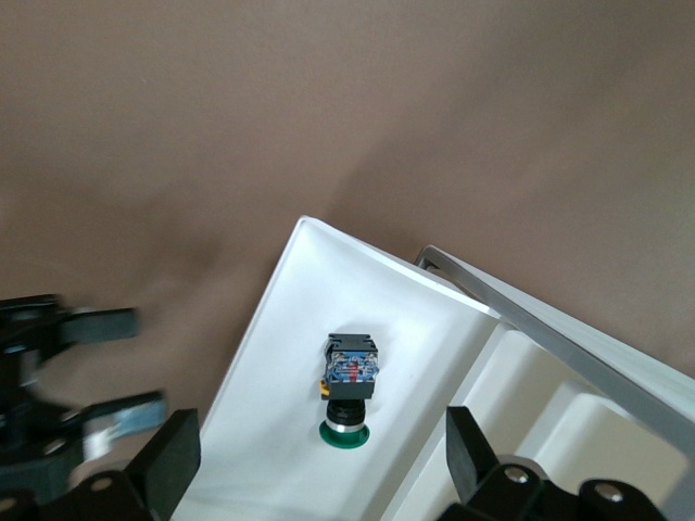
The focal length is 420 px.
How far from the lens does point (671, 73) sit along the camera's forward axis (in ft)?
1.263

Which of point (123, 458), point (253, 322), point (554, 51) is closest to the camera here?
point (253, 322)

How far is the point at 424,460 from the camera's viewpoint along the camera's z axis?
0.275 metres

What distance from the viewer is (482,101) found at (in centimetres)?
36.4

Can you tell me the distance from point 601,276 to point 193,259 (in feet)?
1.323

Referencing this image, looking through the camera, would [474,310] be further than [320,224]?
Yes

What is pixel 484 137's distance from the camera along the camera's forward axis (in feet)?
1.226

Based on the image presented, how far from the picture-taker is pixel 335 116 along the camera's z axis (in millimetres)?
349

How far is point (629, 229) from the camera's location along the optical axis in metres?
0.424

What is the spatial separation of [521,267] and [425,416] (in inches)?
7.01

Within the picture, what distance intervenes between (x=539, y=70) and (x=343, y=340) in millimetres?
288

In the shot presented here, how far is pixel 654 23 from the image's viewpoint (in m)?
0.369

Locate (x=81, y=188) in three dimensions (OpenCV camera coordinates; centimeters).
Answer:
(-21.4, -5.9, 33.3)

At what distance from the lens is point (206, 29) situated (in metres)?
0.316

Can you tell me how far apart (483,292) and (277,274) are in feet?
0.455

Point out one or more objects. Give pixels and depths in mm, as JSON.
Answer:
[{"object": "button", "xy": [351, 385], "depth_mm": 301}]

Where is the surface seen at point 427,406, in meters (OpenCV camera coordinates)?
(0.063, 0.119, 0.344)

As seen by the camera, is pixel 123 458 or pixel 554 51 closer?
pixel 554 51
